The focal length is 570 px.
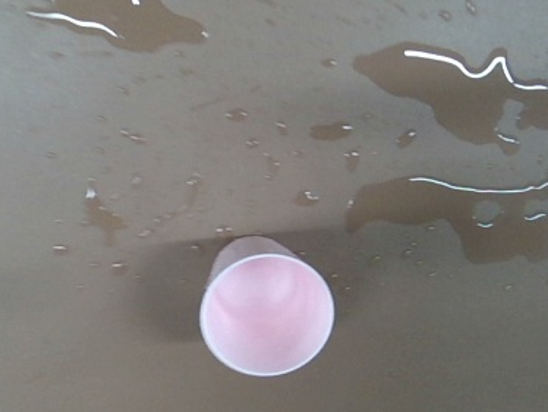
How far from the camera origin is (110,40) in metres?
0.366

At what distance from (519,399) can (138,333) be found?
0.304 meters

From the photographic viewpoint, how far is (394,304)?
1.424 feet

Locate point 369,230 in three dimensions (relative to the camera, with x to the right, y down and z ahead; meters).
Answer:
(0.068, 0.018, 0.419)

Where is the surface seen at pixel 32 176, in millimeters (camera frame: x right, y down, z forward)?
(-166, -20, 376)

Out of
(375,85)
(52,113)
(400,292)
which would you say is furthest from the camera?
(400,292)

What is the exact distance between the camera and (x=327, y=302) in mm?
343

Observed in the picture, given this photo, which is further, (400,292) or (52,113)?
(400,292)

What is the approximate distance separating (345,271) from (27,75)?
0.260 meters

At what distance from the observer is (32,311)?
395 mm

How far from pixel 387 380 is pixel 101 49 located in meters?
0.321

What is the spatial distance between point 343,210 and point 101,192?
0.171 m

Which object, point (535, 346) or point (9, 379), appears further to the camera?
point (535, 346)

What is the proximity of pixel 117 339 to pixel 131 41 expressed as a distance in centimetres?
21.2

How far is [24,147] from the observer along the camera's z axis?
1.217 ft

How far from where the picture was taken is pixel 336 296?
427 millimetres

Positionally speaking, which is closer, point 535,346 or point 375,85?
point 375,85

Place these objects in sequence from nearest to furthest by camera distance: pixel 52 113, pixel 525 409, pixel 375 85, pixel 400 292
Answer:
pixel 52 113, pixel 375 85, pixel 400 292, pixel 525 409

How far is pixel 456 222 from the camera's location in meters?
0.427

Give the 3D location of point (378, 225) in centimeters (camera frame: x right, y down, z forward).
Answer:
(7.4, 1.4, 41.9)

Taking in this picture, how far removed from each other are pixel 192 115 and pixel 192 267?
0.108 m

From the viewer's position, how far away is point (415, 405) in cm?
45.5

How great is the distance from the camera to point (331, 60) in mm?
390
